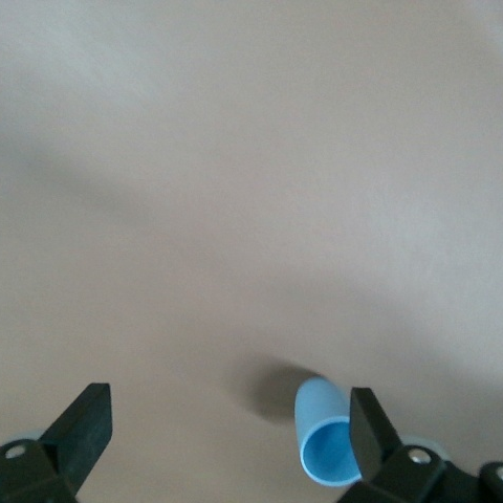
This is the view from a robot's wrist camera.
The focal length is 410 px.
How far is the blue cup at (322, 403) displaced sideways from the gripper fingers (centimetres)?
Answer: right 8 centimetres
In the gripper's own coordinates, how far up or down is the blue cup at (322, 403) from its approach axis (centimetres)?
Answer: down 12 centimetres
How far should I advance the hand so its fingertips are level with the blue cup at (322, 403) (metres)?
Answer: 0.26 metres
